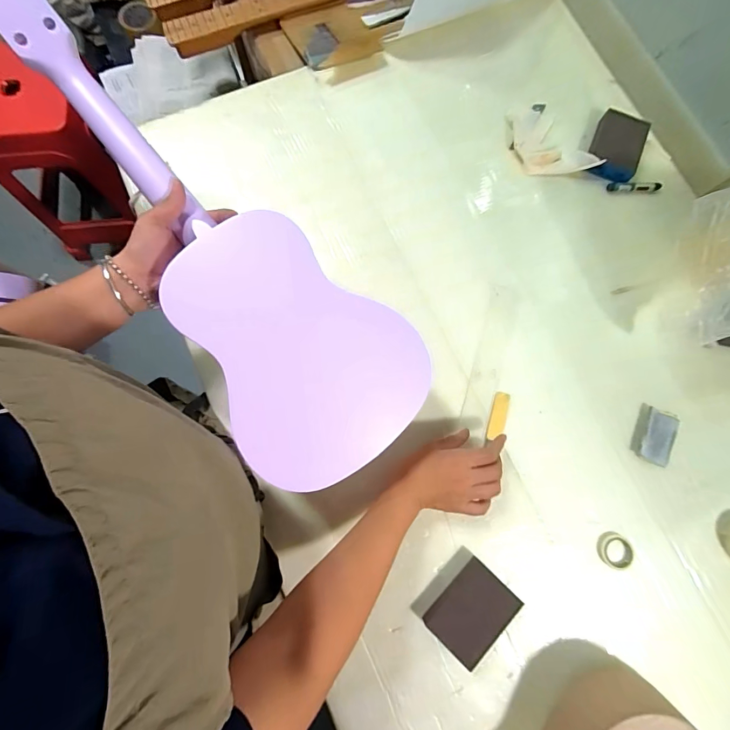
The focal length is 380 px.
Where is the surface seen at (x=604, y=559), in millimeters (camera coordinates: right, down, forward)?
(298, 242, 474)

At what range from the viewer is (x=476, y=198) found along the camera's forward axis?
1.823 ft

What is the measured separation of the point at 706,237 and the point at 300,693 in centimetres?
55.4

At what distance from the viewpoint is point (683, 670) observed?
45.0 centimetres

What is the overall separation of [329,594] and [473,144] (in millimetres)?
618

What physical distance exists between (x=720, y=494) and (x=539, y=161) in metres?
0.523

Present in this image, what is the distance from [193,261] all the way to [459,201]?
0.383 m

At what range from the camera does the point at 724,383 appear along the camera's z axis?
0.518 meters

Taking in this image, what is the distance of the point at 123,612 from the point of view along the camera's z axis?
160 millimetres

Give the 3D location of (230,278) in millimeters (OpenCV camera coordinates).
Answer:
(-129, -83, 366)

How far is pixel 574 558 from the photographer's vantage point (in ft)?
1.562

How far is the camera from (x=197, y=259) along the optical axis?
35.9cm

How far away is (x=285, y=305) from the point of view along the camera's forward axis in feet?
1.233

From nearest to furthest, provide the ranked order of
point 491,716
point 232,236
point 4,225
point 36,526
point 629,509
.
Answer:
point 36,526 < point 232,236 < point 491,716 < point 629,509 < point 4,225

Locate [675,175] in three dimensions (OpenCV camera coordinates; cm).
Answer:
(47.6, -29.1, 58.4)

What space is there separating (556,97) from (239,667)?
0.817 metres

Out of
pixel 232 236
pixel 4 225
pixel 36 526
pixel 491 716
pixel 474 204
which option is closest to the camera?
pixel 36 526

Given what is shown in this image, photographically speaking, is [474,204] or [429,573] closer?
[429,573]

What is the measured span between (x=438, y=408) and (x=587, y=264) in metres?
0.293

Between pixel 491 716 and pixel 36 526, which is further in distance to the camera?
pixel 491 716

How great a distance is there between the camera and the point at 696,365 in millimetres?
522

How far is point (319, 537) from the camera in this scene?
1.546 ft
